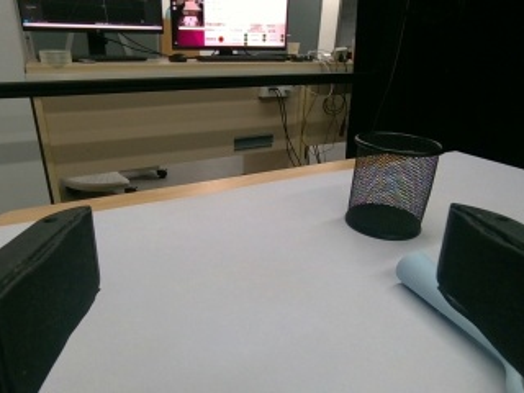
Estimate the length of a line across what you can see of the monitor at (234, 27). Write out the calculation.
Physical size ≈ 60.2 cm
Endpoints: (172, 27), (287, 27)
Apparent size = 287 - 172 = 115 px
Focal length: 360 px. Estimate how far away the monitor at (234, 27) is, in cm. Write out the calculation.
Distance = focal length * physical size / apparent size = 360 * 60.2 / 115 = 188.5 cm
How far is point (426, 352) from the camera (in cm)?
23.7
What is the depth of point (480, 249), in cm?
7.6
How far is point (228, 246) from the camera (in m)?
0.365
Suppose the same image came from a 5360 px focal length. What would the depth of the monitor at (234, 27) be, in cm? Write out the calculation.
Distance = focal length * physical size / apparent size = 5360 * 60.2 / 115 = 2805.8 cm
